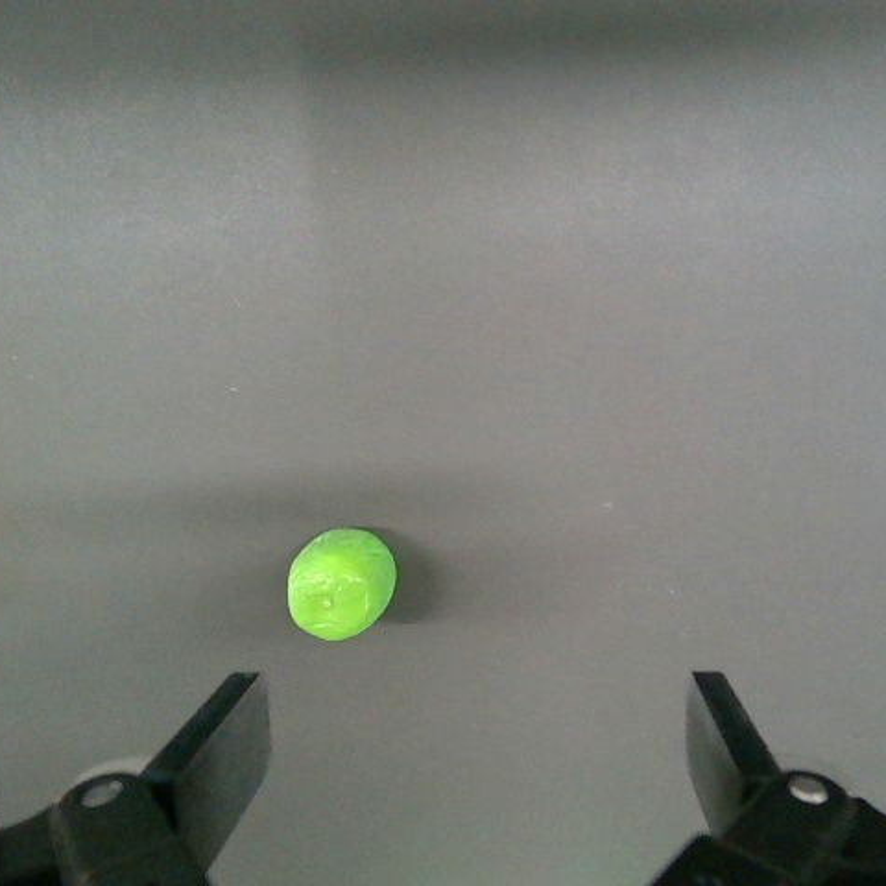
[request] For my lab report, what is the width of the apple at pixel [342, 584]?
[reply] Approx. 3.4 inches
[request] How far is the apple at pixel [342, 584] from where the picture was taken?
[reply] Approx. 19.2 inches
